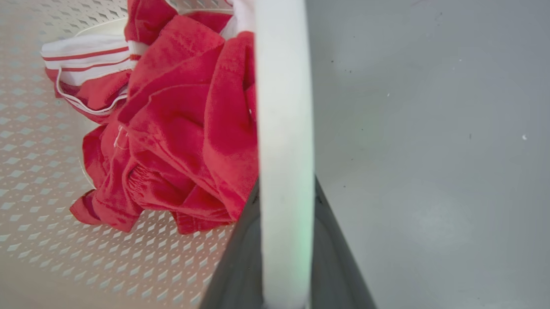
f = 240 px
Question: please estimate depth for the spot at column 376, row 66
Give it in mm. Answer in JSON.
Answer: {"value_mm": 197}

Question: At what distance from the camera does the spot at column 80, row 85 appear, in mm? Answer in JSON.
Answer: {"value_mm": 235}

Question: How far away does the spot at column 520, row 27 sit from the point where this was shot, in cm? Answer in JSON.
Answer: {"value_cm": 16.5}

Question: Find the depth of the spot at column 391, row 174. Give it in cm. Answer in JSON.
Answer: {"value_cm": 22.2}

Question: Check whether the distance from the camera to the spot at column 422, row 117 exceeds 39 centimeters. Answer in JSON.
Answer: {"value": false}

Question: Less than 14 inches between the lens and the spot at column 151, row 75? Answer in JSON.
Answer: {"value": true}

